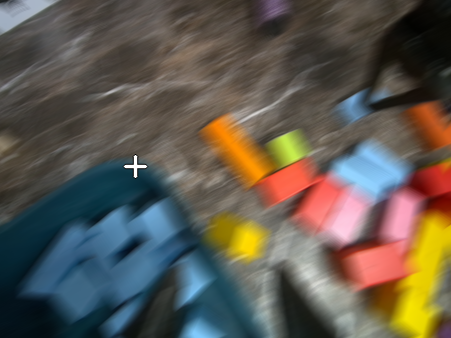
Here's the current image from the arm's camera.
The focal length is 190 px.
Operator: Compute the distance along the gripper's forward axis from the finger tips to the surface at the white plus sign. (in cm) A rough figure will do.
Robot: 8
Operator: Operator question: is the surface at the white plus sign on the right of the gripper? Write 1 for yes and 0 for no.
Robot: 0
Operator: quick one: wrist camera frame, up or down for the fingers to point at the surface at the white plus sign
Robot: up
